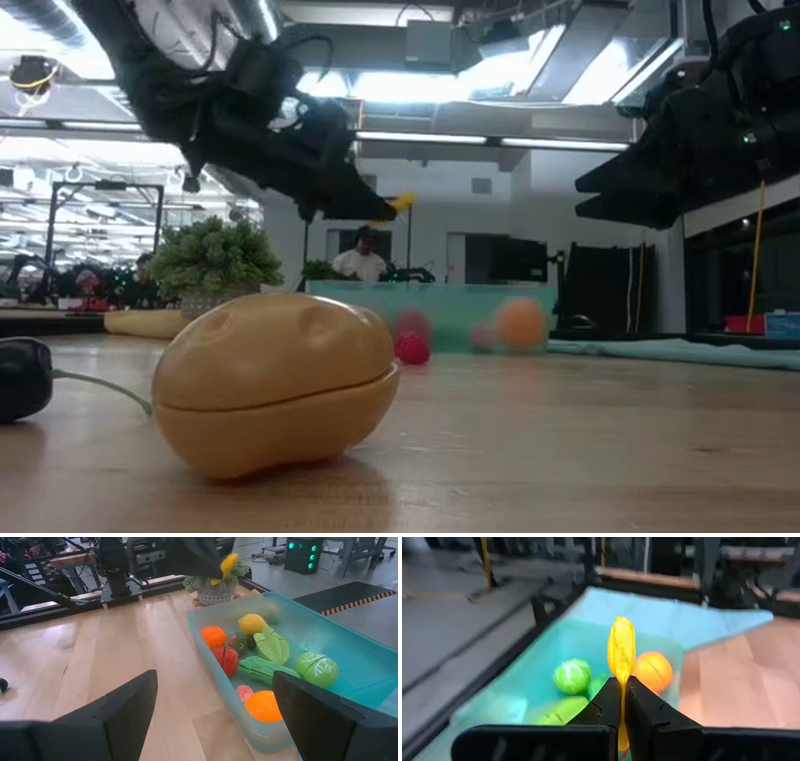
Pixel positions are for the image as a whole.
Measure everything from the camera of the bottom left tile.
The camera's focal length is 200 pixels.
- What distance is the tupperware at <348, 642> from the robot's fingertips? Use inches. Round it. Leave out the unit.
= 10
